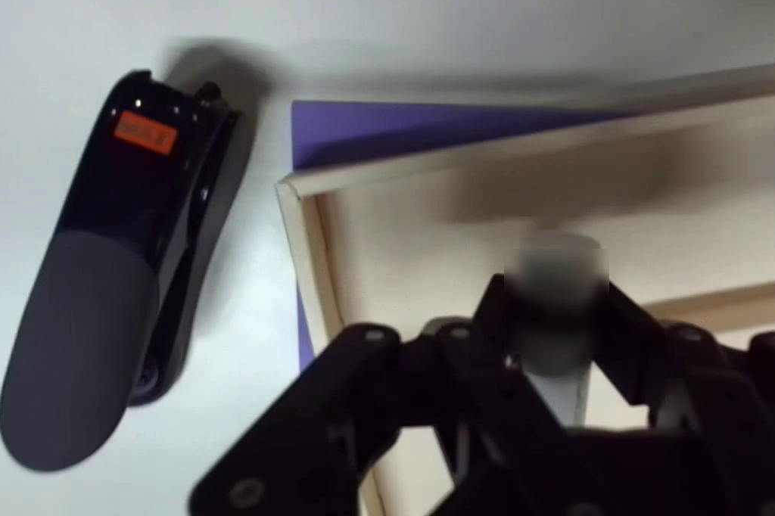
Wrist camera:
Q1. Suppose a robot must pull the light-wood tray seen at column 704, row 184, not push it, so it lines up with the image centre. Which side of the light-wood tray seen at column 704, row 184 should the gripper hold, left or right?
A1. left

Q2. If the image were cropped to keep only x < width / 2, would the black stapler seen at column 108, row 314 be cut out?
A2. no

